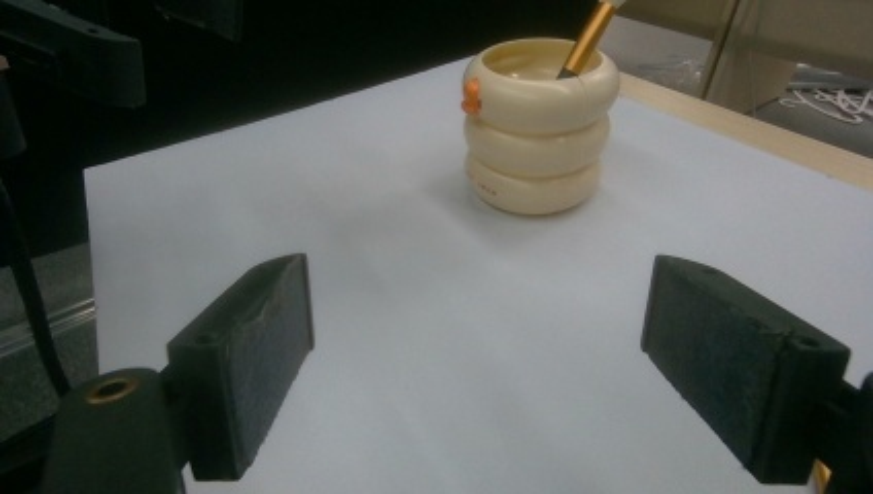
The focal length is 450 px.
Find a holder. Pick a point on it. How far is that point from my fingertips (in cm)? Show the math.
Where the fingertips would meet: at (471, 273), depth ≈ 11.2 cm
Holder: at (540, 124), depth ≈ 27.6 cm
Forward = object depth - fingertip depth = 27.6 - 11.2 = 16.4 cm
Right of the fingertips ≈ 5.6 cm
Down from the fingertips ≈ -8.2 cm
Distance = √(forward² + right² + down²) = √(16.4² + 5.6² + (-8.2)²) = 19.2 cm
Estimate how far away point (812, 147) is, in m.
0.420
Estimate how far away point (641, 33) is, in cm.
211.5
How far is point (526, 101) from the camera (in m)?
0.271
